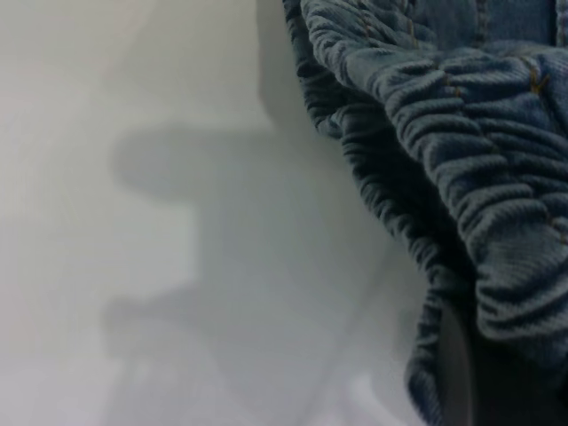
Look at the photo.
[INFO] the surface at <154, 14> → the surface at <43, 178> length: 8 cm
[INFO] the surface at <74, 312> camera range: 22 cm
[INFO] depth reading for the surface at <154, 14>: 22 cm
[INFO] the surface at <43, 178> vs the surface at <437, 298> depth delta: 9 cm
[INFO] camera range to the surface at <340, 299>: 24 cm
[INFO] the surface at <237, 216> depth from viewpoint: 23 cm
